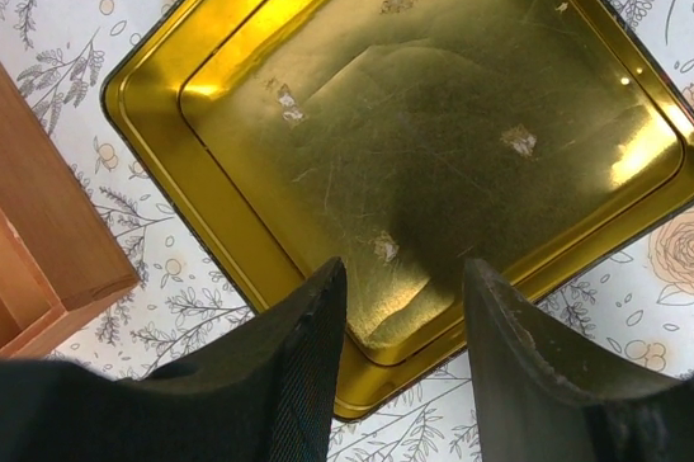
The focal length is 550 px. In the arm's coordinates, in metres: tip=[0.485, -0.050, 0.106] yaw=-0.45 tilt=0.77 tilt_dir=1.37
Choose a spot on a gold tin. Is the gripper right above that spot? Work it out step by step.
Gold tin: at (393, 107)
Spot straight below the gripper: (459, 216)
Offset right in the picture: about -0.028 m
Offset up in the picture: about 0.047 m
Picture right, in the arm's axes = (cos(yaw), sin(yaw)) = (cos(-0.45), sin(-0.45)) = (0.900, -0.435)
Picture up, in the arm's axes = (-sin(yaw), cos(yaw)) = (0.435, 0.900)
Move = offset right * picture right + offset up * picture up = -0.028 * (0.900, -0.435) + 0.047 * (0.435, 0.900) = (-0.005, 0.054) m
Target = tip + move = (0.485, -0.050) + (-0.005, 0.054) = (0.480, 0.004) m
Distance to move = sqrt((-0.005)^2 + 0.054^2) = 0.054 m
Lined up (within 0.02 m)? 0.054 >= 0.02, so no
